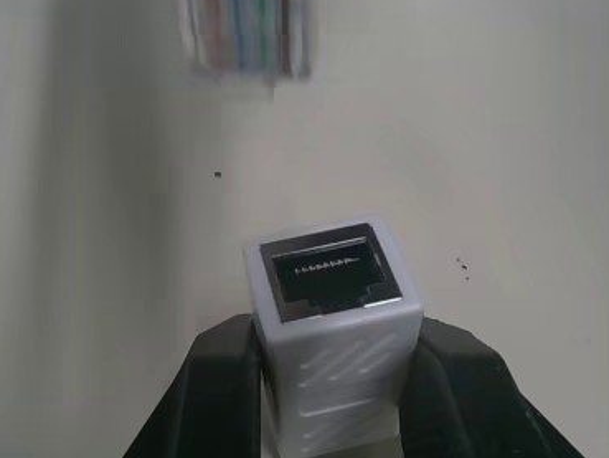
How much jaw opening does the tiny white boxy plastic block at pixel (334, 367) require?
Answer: 2.0cm
